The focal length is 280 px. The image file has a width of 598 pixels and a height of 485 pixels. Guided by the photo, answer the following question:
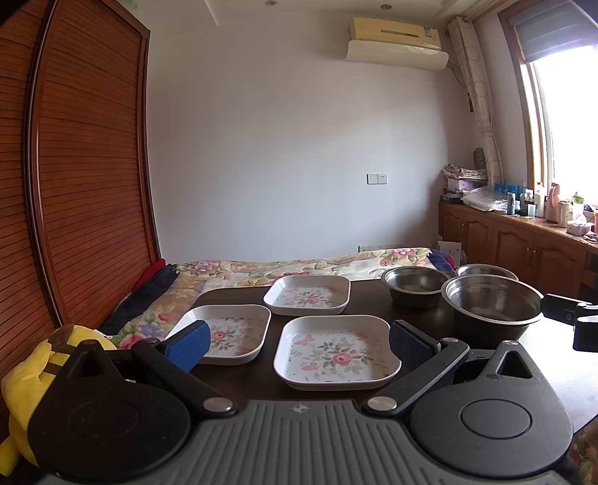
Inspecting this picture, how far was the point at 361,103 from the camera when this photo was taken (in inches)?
78.68

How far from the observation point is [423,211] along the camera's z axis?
227.6 cm

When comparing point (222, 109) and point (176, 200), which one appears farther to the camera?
point (176, 200)

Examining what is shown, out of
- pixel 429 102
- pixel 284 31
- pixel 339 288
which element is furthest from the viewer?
pixel 429 102

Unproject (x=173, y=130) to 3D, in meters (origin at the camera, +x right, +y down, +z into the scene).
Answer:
(-1.106, -1.101, 1.996)

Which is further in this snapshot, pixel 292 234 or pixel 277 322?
pixel 292 234

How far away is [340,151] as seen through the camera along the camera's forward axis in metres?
2.119

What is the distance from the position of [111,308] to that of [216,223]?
1453 mm

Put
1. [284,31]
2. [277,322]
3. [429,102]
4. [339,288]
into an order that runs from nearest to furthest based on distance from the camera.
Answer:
[277,322] → [339,288] → [284,31] → [429,102]

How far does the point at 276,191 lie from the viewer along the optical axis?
86.56 inches

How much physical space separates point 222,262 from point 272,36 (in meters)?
1.929

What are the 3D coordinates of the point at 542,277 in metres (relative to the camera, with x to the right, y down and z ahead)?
(1.278, 0.093, 1.088)

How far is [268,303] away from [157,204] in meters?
2.168

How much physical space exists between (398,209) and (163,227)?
205.2 centimetres

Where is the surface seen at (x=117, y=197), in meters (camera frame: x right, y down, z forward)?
(-0.787, -0.263, 0.962)

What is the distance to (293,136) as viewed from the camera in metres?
2.074

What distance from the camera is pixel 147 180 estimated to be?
1200 millimetres

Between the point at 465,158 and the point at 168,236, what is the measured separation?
9.095ft

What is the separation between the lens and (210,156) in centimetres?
208.6

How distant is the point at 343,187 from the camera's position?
220.6 centimetres

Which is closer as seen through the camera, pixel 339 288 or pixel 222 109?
pixel 339 288

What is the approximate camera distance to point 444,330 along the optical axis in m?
0.377

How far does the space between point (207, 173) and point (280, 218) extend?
2.356 feet
